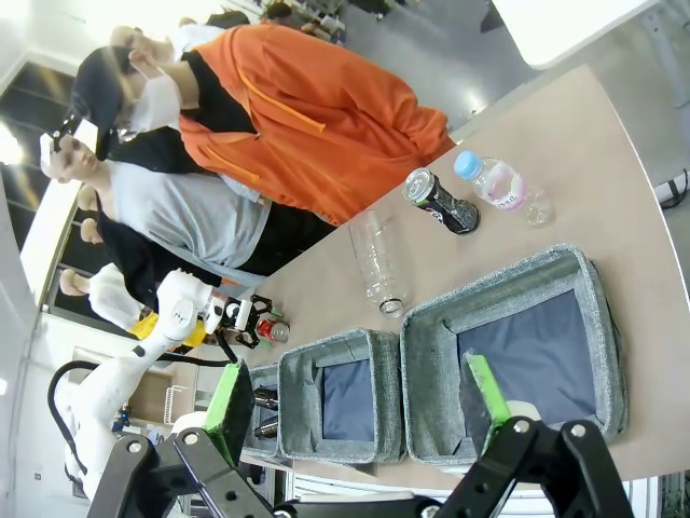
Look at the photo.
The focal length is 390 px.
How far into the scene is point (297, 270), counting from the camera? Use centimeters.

Point (297, 270) sits 109.3 centimeters from the camera.

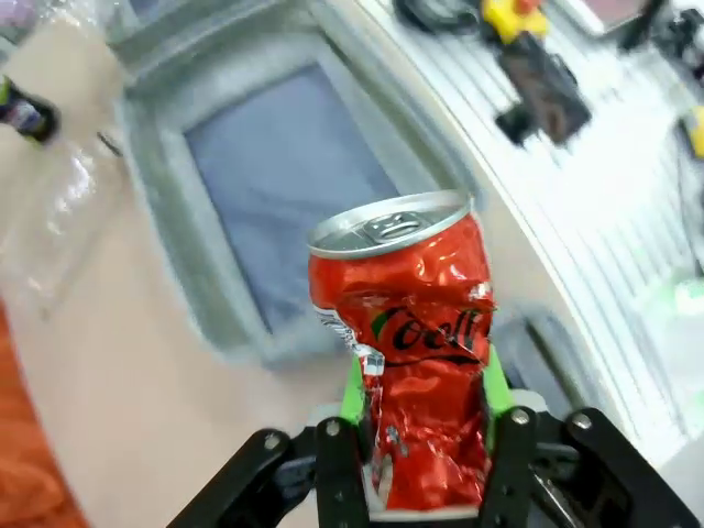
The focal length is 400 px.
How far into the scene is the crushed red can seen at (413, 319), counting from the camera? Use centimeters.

The crushed red can seen at (413, 319) sits 10.8 centimeters from the camera.

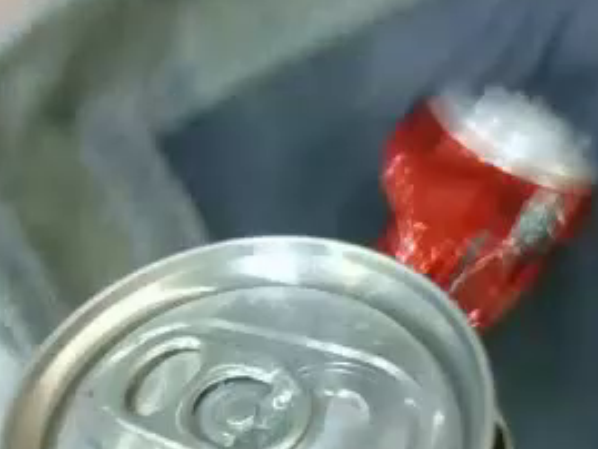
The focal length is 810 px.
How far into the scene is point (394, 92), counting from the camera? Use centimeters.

Point (394, 92) sits 25.4 centimeters from the camera.

